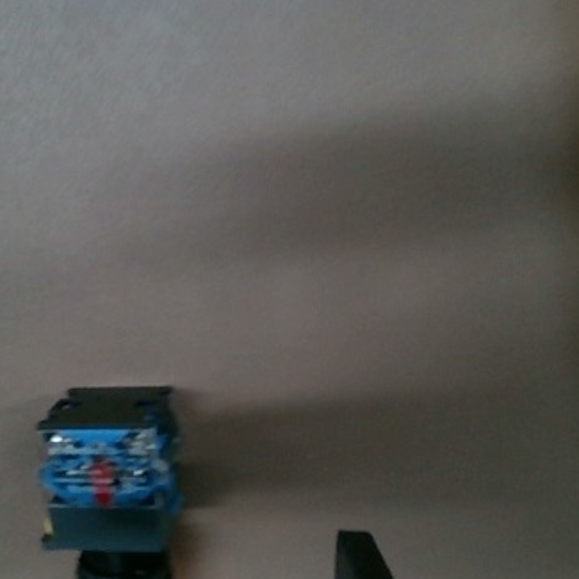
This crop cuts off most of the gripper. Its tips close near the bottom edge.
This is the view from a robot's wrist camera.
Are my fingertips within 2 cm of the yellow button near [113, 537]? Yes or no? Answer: no
